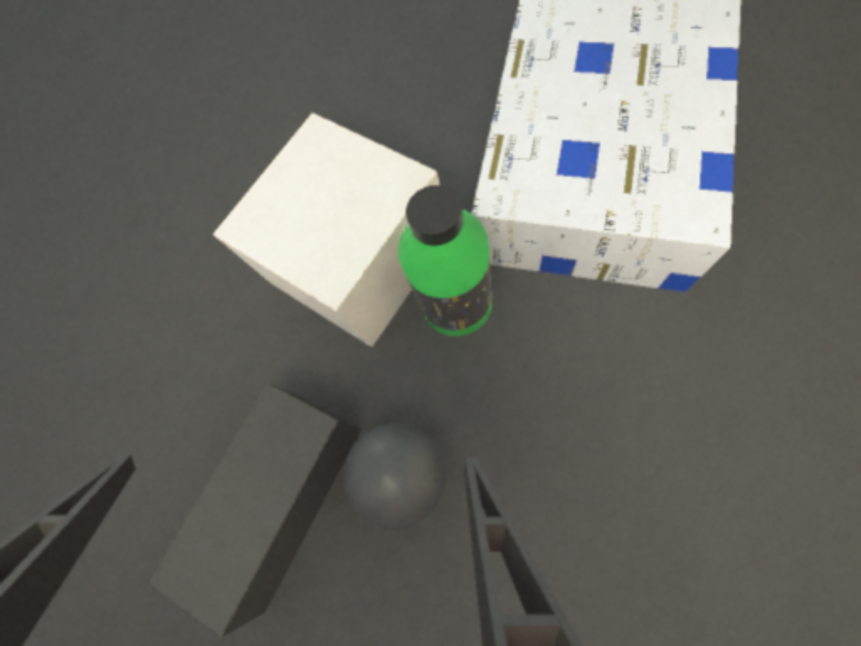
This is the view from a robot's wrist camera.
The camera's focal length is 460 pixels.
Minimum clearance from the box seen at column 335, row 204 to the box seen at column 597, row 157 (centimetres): 3 centimeters
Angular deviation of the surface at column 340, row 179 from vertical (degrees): 90 deg
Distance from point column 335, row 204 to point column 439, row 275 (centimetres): 10 centimeters
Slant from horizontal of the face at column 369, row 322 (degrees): 90 deg
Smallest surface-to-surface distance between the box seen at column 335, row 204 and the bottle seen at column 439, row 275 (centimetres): 1 centimeter
